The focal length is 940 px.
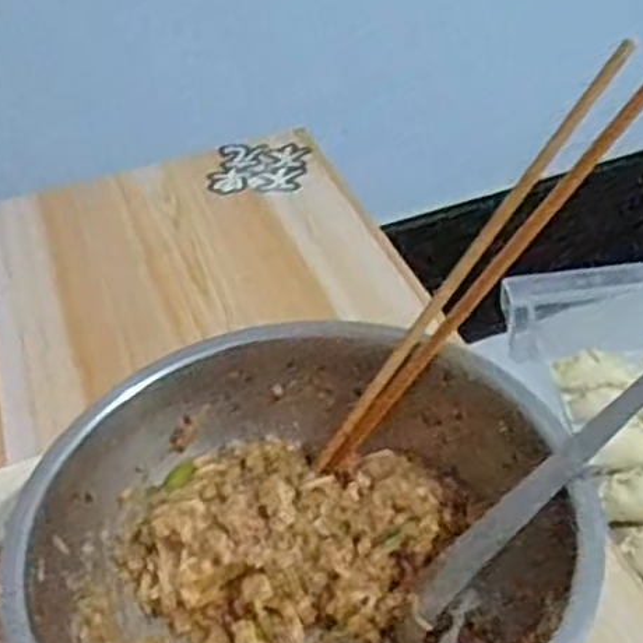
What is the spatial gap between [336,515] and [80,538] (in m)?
0.117

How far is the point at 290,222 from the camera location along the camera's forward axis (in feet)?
2.235

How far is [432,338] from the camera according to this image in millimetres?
437

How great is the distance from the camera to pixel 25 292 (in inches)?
25.01

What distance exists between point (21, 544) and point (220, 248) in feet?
1.079

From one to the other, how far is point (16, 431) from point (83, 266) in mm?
150

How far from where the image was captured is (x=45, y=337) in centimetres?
59.4

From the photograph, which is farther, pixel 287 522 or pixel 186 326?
pixel 186 326

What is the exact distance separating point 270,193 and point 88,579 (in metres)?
0.377

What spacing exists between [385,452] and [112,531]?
13.7 centimetres

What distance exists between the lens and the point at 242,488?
43.9 cm

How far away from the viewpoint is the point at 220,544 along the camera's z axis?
0.419 m

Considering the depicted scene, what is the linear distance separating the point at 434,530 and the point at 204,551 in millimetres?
104

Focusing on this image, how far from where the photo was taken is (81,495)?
0.419 metres

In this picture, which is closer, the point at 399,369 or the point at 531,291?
the point at 399,369

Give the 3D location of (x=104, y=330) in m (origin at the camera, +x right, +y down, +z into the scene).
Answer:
(-0.138, 0.006, 0.591)

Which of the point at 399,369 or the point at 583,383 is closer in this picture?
the point at 399,369

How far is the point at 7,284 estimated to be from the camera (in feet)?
2.118

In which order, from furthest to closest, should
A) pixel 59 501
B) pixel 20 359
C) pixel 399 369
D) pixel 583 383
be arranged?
pixel 583 383
pixel 20 359
pixel 399 369
pixel 59 501

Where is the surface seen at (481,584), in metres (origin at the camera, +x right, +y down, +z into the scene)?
(0.071, 0.117, 0.419)

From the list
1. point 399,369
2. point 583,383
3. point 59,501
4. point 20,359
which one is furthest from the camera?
point 583,383

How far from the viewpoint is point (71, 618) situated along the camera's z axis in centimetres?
39.1

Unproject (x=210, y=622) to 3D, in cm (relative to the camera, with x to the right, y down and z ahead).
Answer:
(-5.1, 13.7, 42.1)
